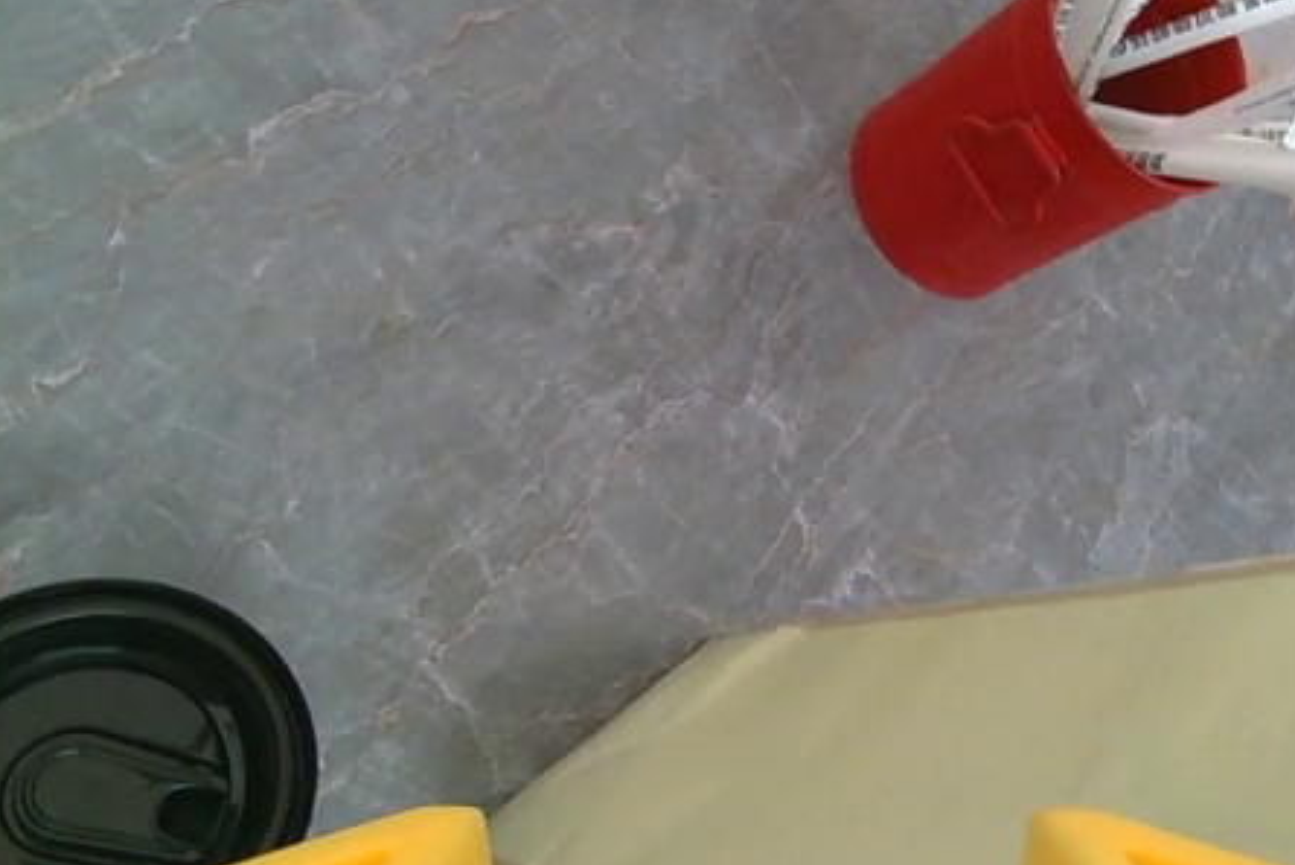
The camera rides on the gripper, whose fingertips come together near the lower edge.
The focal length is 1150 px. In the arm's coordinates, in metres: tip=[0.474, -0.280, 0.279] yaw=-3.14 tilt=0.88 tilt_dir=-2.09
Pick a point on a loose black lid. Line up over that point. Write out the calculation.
Loose black lid: at (71, 758)
Spot straight below the gripper: (314, 802)
Error right in the picture ≈ -0.050 m
Error up in the picture ≈ 0.010 m
Picture right, in the arm's axes = (cos(yaw), sin(yaw)) = (cos(-3.14), sin(-3.14)) = (-1.000, -0.002)
Picture up, in the arm's axes = (-sin(yaw), cos(yaw)) = (0.002, -1.000)
Move = error right · picture right + error up · picture up = -0.050 · (-1.000, -0.002) + 0.010 · (0.002, -1.000) = (0.050, -0.010) m
Target = tip + move = (0.474, -0.280) + (0.050, -0.010) = (0.524, -0.290) m
Distance to move = √(0.050² + (-0.010)²) = 0.051 m
Lined up before the move (within 0.02 m)? 0.051 ≥ 0.02, so no
